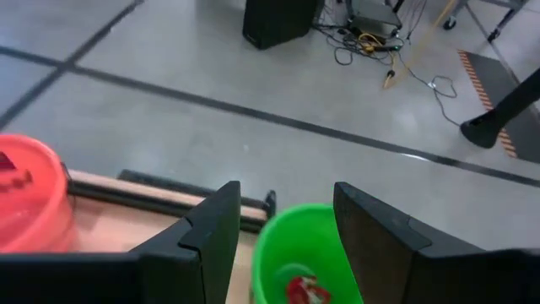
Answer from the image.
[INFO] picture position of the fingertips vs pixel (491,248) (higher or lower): higher
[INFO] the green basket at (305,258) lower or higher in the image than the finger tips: lower
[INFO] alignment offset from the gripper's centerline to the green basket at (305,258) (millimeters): right 44, down 239
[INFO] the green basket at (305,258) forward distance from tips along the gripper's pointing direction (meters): 0.230
